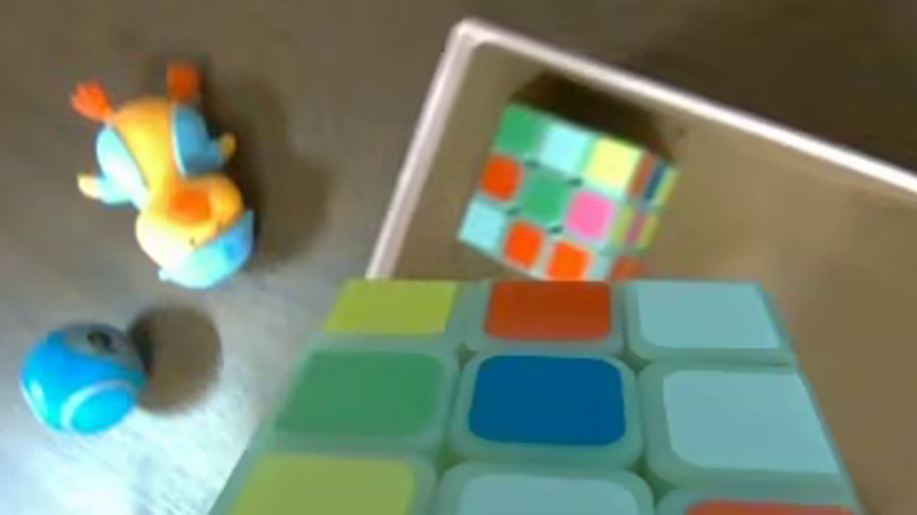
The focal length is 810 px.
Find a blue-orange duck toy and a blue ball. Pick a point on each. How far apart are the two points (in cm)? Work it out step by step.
Blue-orange duck toy: pixel (162, 157), depth ≈ 39.9 cm
Blue ball: pixel (85, 376), depth ≈ 42.1 cm
Gap across the image ≈ 12.3 cm
Depth gap = 42.1 - 39.9 = 2.2 cm
Straight-line distance = √(gap across the image² + depth gap²) = √(12.3² + 2.2²) = 12.5 cm
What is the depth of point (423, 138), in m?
0.267
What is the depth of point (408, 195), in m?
0.274
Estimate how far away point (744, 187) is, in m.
0.321
